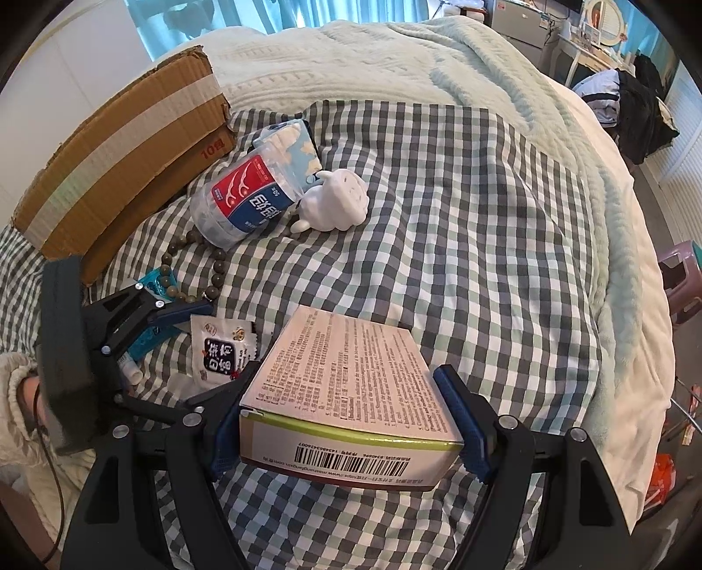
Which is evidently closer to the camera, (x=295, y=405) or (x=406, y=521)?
(x=295, y=405)

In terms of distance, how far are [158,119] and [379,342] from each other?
0.857 ft

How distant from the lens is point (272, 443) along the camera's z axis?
0.232 feet

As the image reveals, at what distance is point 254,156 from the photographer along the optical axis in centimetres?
17.3

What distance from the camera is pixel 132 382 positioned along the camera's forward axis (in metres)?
0.179

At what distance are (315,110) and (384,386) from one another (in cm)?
31.5

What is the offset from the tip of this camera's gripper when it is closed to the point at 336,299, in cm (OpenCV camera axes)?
(-1.1, -3.2, 6.5)

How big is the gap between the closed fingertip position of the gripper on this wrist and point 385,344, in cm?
2.3

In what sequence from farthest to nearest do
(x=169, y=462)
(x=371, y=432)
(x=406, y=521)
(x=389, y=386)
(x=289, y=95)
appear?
(x=289, y=95)
(x=406, y=521)
(x=389, y=386)
(x=371, y=432)
(x=169, y=462)

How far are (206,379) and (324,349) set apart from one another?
0.405ft

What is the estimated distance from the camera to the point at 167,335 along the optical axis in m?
0.194

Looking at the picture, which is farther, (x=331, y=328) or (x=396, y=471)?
(x=331, y=328)

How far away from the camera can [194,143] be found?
0.669 ft

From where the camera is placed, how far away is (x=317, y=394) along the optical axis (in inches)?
3.33

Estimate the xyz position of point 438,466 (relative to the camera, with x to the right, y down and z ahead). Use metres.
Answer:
(0.030, 0.058, 0.073)

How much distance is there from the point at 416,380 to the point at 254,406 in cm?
6.7

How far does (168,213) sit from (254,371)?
9.05 inches

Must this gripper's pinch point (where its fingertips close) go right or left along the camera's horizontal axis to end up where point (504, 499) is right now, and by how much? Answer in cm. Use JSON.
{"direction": "right", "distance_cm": 3.5}

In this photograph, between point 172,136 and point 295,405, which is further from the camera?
point 172,136

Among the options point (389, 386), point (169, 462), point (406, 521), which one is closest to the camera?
point (169, 462)

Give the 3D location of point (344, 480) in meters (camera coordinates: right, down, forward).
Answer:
(-0.002, 0.063, 0.074)

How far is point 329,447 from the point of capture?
7.0cm

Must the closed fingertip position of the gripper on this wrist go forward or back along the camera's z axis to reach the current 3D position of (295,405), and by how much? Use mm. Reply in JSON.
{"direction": "back", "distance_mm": 53}

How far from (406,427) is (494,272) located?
0.598 ft

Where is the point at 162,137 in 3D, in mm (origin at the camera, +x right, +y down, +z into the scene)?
(-174, -144, 172)

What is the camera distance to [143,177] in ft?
0.592

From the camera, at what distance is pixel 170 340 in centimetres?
19.8
